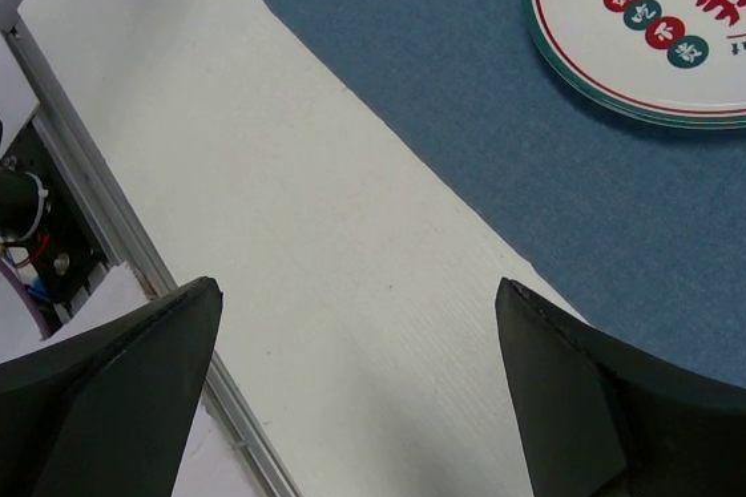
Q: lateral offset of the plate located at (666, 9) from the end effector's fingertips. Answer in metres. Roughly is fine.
The horizontal offset in the image from the tool tip to the plate located at (666, 9) is 0.16 m to the right.
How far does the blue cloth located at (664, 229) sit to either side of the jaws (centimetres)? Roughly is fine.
Seen from the wrist camera, the blue cloth located at (664, 229) is offset from the fingertips by 15 cm to the right.
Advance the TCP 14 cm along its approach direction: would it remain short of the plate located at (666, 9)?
Yes.
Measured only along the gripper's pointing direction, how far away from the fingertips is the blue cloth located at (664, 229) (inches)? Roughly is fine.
In the gripper's forward direction, the gap from the tips to the blue cloth located at (664, 229) measures 3 in.
